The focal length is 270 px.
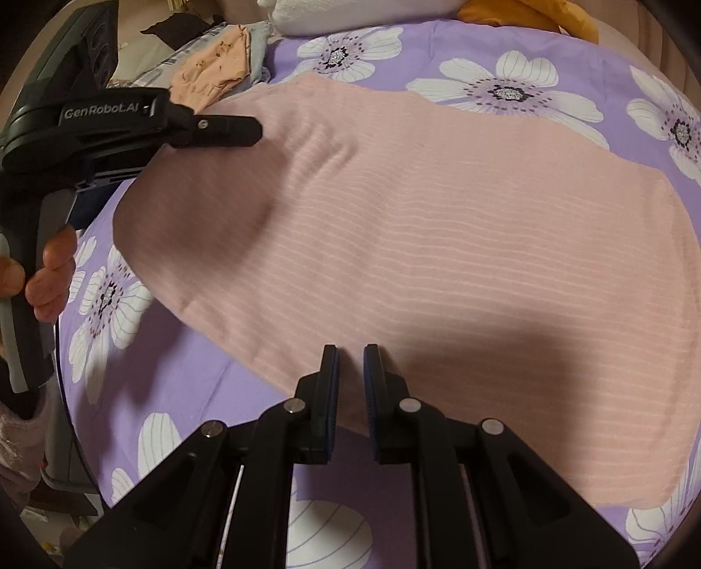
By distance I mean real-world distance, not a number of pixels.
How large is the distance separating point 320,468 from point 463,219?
0.143 meters

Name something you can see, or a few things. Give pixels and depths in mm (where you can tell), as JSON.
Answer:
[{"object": "purple flowered bedspread", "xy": [504, 52]}, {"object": "pink ribbed garment", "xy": [437, 227], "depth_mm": 134}]

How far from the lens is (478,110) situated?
19.2 cm

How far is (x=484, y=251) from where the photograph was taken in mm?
121

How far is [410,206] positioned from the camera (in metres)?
0.144

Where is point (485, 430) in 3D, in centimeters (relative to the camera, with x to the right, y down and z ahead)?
(3.8, 4.1, 6.1)

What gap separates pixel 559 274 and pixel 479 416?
0.254 ft

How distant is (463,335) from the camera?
4.18 inches

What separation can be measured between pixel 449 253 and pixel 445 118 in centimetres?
13.6

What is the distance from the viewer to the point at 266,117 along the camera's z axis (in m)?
0.151

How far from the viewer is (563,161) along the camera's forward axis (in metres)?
0.126

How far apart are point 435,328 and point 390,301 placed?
0.024 meters

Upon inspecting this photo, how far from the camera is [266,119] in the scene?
0.151 metres

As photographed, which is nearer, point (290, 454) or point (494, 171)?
point (290, 454)

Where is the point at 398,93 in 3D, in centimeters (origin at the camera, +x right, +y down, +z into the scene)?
(4.5, -18.6, 20.8)

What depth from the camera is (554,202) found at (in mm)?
116

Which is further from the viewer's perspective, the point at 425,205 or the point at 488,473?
the point at 425,205

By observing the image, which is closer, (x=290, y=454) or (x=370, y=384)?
(x=290, y=454)
